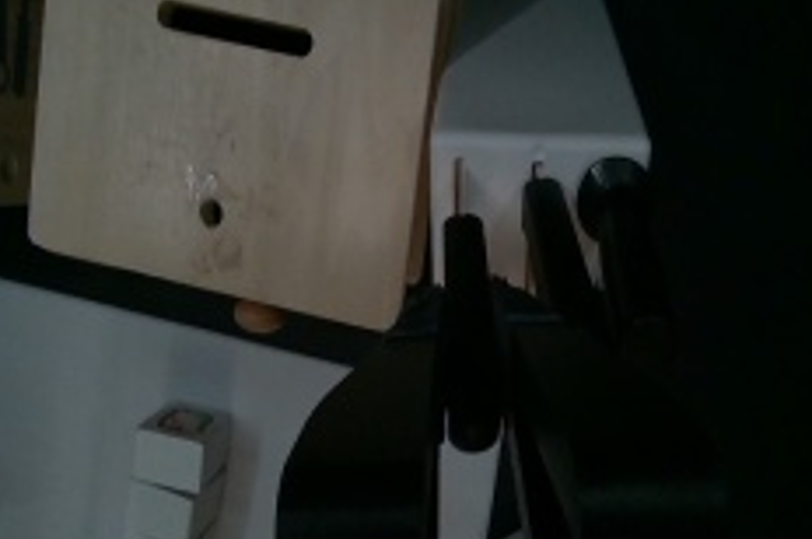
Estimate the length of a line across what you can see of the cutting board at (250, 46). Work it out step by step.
Actual size ≈ 14.5 cm
Opposite edges: (46, 25), (433, 65)
Size in the image = √((433 − 46)² + (65 − 25)²) = 389 px
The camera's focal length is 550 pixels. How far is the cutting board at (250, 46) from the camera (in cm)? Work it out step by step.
Depth = focal length × actual size / size in the image = 550 × 14.5 / 389 = 20.5 cm
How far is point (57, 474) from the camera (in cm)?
33.1
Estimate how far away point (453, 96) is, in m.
0.20
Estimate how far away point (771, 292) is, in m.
0.30
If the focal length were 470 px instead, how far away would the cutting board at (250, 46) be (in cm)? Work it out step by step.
Depth = focal length × actual size / size in the image = 470 × 14.5 / 389 = 17.5 cm
